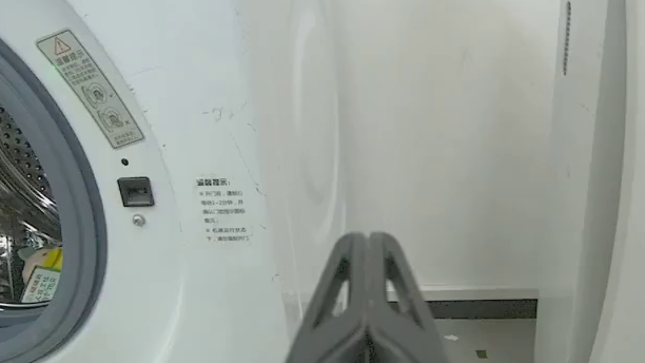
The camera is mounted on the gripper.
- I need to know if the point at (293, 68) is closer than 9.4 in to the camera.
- no
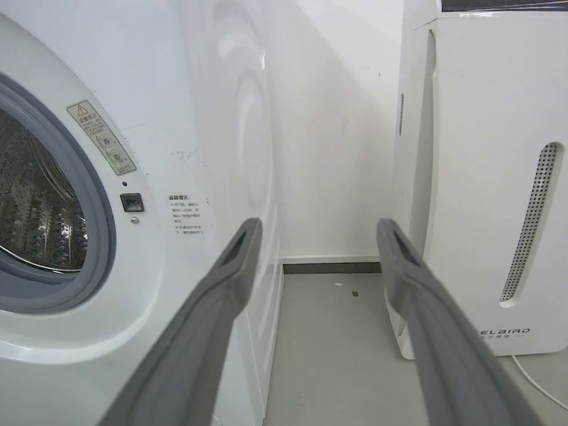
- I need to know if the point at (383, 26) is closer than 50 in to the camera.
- yes
